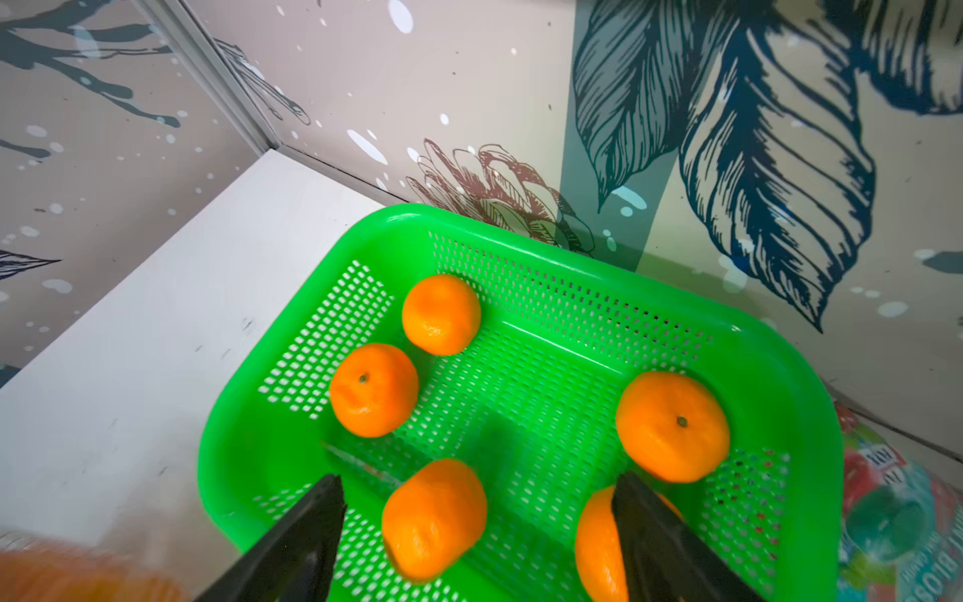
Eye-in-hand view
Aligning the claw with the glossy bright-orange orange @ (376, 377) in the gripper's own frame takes 8.7 centimetres left and 9.3 centimetres down.
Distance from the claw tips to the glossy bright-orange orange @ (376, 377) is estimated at 20.5 centimetres.
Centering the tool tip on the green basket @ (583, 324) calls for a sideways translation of 9.0 centimetres right.
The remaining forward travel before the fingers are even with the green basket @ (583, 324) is 19.5 centimetres.
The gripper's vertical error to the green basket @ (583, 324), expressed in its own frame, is 6.5 centimetres down.
